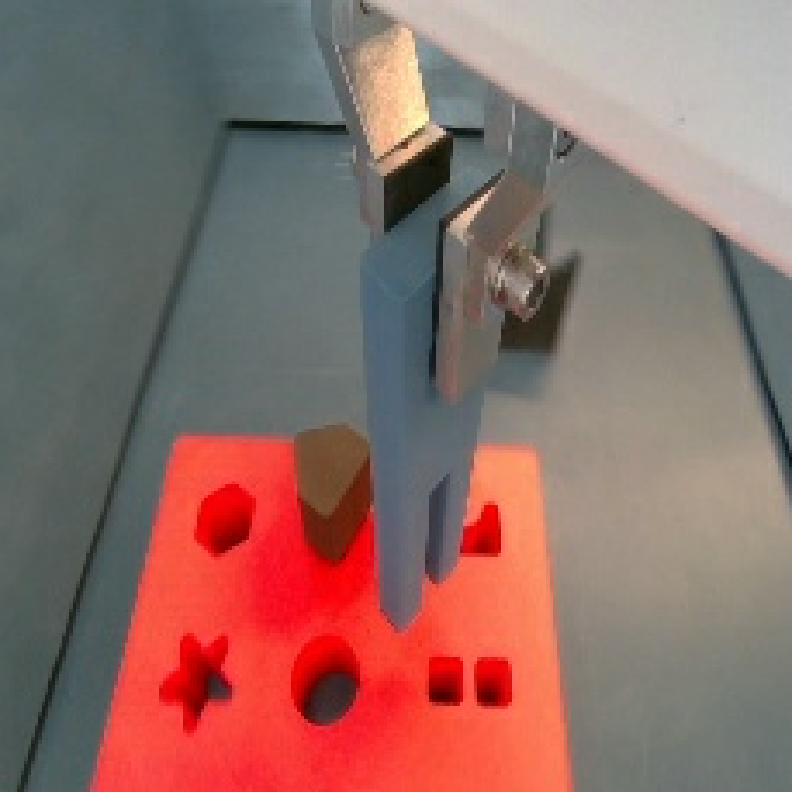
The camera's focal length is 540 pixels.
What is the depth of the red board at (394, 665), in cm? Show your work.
Actual span ≈ 22.9 cm
Edge pixels: (125, 654), (557, 672)
Apparent span = √((557 − 125)² + (672 − 654)²) = 432 px
Depth = focal length × actual span / apparent span = 540 × 22.9 / 432 = 28.6 cm
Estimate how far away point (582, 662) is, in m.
0.337
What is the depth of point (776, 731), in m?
0.319
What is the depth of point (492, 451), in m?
0.343
